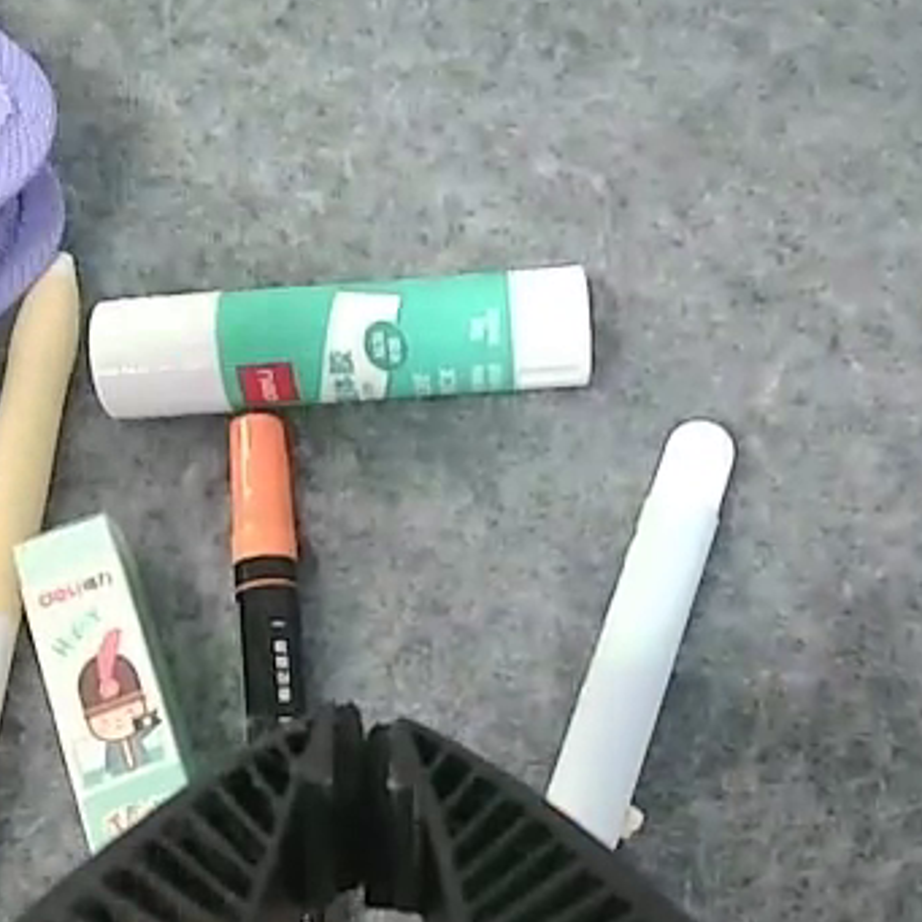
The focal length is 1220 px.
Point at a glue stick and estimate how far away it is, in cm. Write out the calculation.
Location: (490, 331)
Endpoints: (90, 361), (591, 324)
Apparent size = √((591 − 90)² + (361 − 324)²) = 502 px
Real size ≈ 8.2 cm
Distance = focal length × real size ÷ apparent size = 1220 × 8.2 ÷ 502 = 19.9 cm
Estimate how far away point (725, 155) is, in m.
0.221
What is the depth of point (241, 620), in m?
0.193
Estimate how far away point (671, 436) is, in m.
0.199
